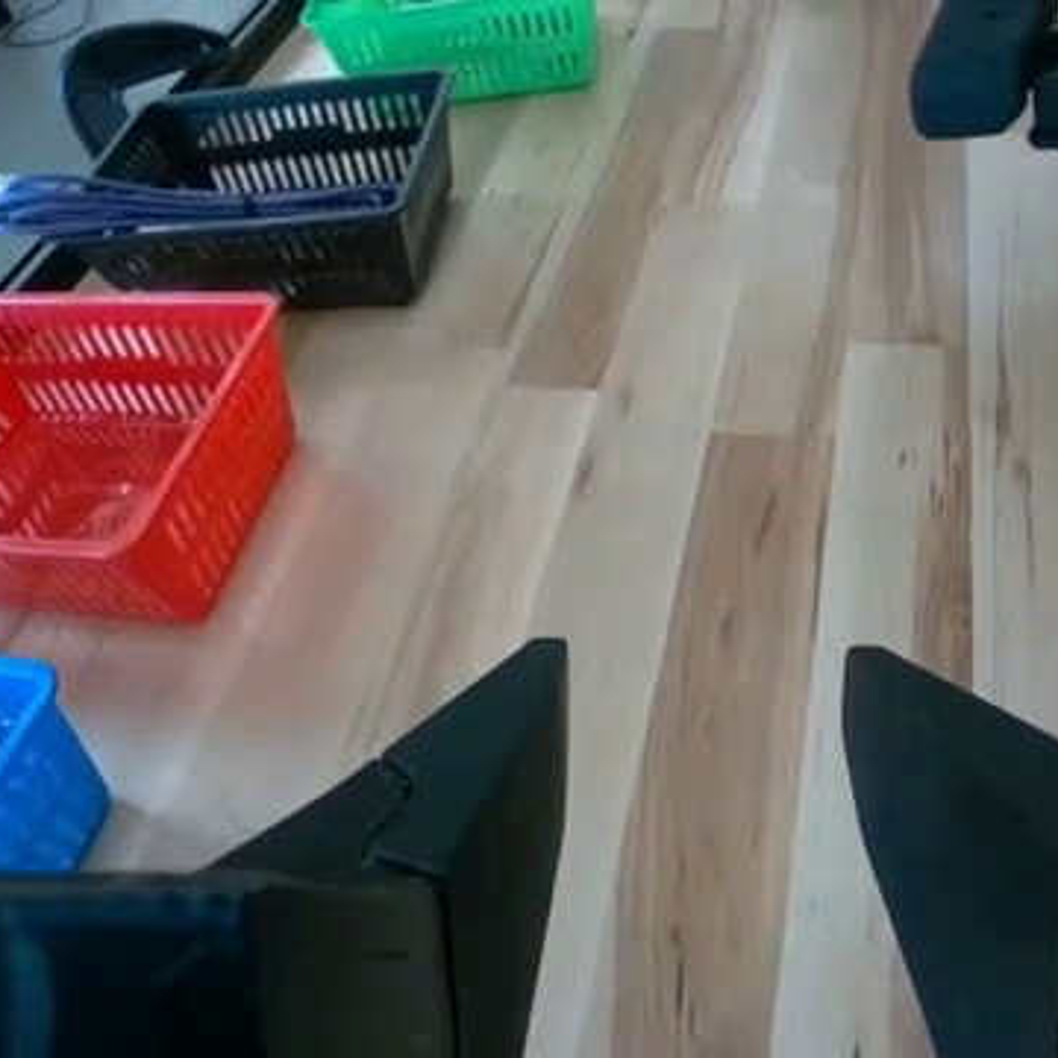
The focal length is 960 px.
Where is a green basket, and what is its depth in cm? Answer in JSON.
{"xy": [512, 45], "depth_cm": 48.6}
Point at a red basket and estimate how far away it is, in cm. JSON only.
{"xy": [36, 468], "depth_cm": 37.4}
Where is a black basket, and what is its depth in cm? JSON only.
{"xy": [315, 133], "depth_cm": 44.6}
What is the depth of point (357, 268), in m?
0.393
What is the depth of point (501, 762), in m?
0.075
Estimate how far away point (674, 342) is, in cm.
37.1
